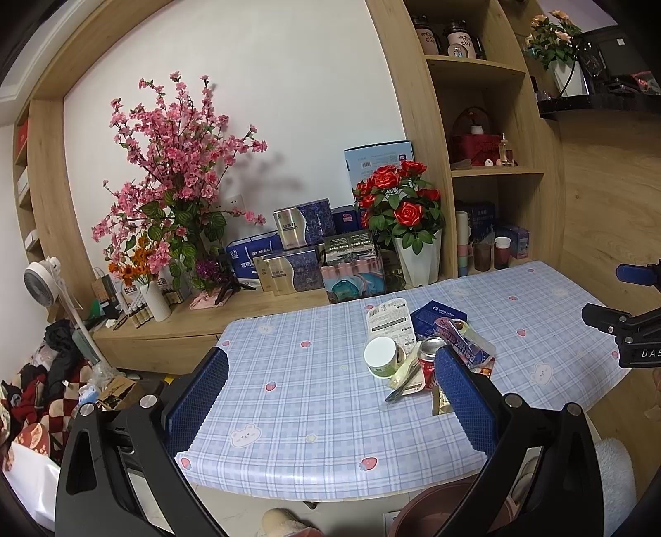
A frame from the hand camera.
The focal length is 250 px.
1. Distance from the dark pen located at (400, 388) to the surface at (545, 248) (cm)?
81.9 centimetres.
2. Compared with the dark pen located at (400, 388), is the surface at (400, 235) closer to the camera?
No.
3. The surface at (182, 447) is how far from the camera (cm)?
6.2 centimetres.
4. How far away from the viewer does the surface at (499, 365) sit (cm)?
42.3 centimetres.
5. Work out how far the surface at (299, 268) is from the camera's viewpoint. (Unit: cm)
97.5 centimetres.
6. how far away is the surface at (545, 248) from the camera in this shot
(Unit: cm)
71.3 centimetres.
